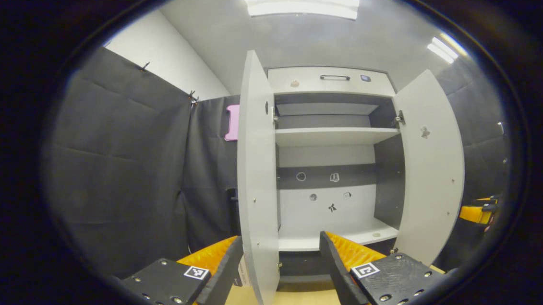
Q1. Of the two, pixel <245, 75> and pixel <208, 243>, which is closest to the camera?
A1. Pixel <245, 75>

Q2. Say the depth of pixel <283, 154>. Roughly is fine. Say it as you would aloud.
A2. Seven hundred twenty-nine millimetres

Q3. So how far away from us is pixel <171, 71> in this picture? Roughly is fine. Say it as you would aloud.
A3. One thousand two hundred seventy millimetres

Q4. Pixel <329, 121> vs pixel <227, 133>: is the first one farther from the camera?
A4. Nope

Q5. how far away is pixel <284, 62> from the camera in this shot
Roughly is fine. Say it as you would aloud.
A5. Two thousand sixty-one millimetres

Q6. what's the real distance pixel <245, 75> to pixel <171, 71>
Roughly is fine. Say it as you would aloud.
A6. One thousand eight hundred thirteen millimetres

